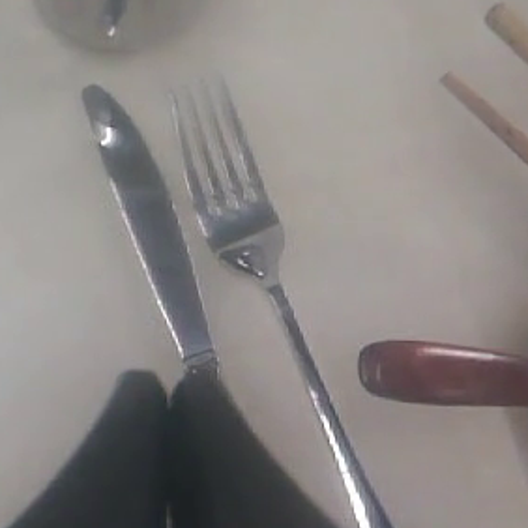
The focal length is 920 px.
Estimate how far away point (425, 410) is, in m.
0.308
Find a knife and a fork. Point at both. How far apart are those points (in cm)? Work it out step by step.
Knife: pixel (146, 206), depth ≈ 31.8 cm
Fork: pixel (234, 210), depth ≈ 32.0 cm
Gap in the image plane ≈ 3.1 cm
Depth gap = 32.0 − 31.8 = 0.2 cm
Straight-line distance = √(gap in the image plane² + depth gap²) = √(3.1² + 0.2²) = 3.1 cm
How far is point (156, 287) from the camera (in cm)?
31.1
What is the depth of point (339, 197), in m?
0.327
